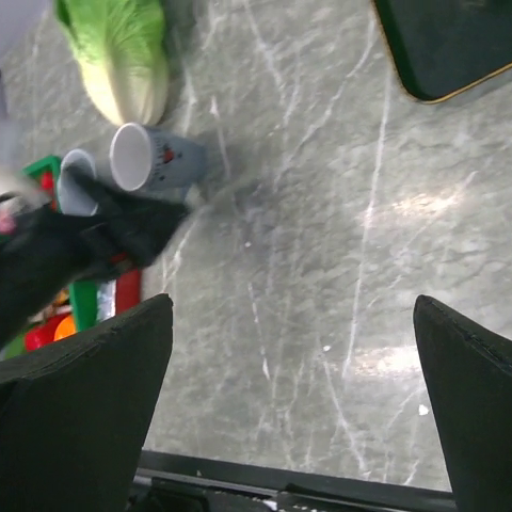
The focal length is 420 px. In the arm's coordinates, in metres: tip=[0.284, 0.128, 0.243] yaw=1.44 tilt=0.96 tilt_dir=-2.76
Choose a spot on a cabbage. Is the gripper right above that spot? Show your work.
Cabbage: pixel (115, 36)
Where the gripper would land: (468, 258)
Error right in the image ~ -0.344 m
Error up in the image ~ 0.224 m
Image right, in the arm's axes = (cos(yaw), sin(yaw)) = (cos(1.44), sin(1.44)) = (0.130, 0.991)
Image up, in the arm's axes = (-sin(yaw), cos(yaw)) = (-0.991, 0.130)
Move = error right * image right + error up * image up = -0.344 * (0.130, 0.991) + 0.224 * (-0.991, 0.130) = (-0.267, -0.312) m
Target = tip + move = (0.284, 0.128) + (-0.267, -0.312) = (0.017, -0.184) m
Distance to move = sqrt((-0.267)**2 + (-0.312)**2) = 0.411 m
Lined up (within 0.02 m)? 0.411 >= 0.02, so no
